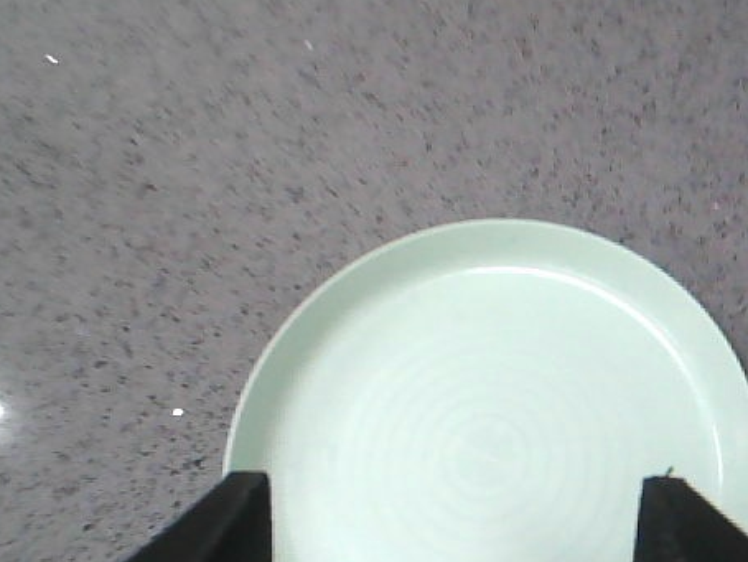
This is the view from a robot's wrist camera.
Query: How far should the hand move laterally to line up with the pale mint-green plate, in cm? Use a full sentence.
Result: To line the gripper up with the pale mint-green plate, it needs to move 0.4 cm to the right.
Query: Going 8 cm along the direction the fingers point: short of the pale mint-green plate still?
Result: yes
